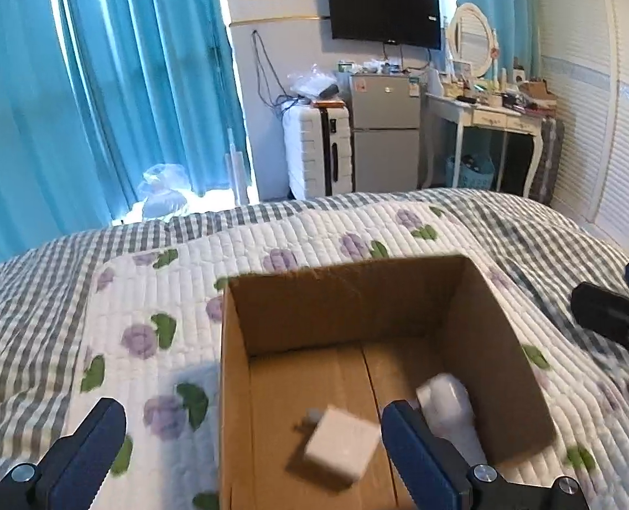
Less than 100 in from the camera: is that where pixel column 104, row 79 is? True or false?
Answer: true
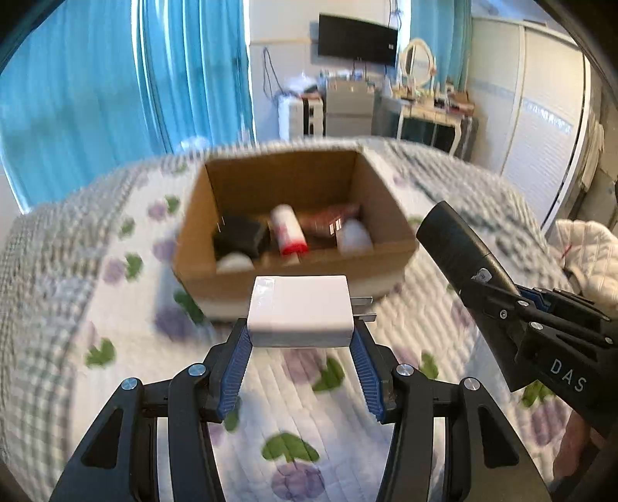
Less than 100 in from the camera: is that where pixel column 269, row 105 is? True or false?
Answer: true
